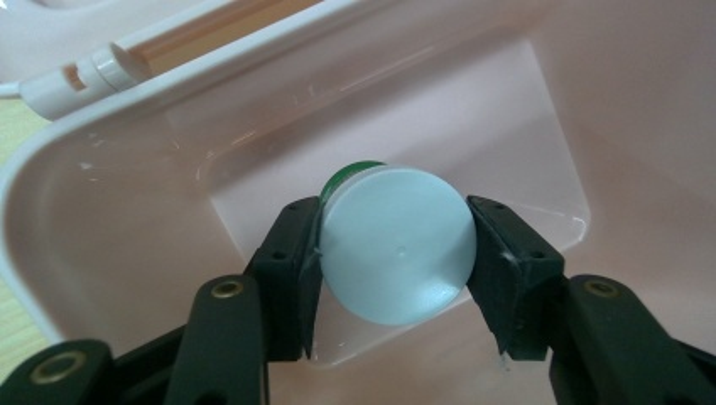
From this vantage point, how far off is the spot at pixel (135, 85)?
Roughly 0.076 m

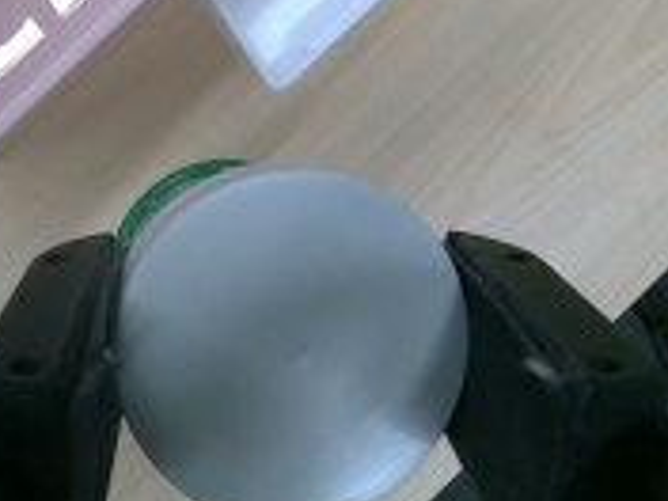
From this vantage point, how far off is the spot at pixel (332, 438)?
Roughly 0.092 m

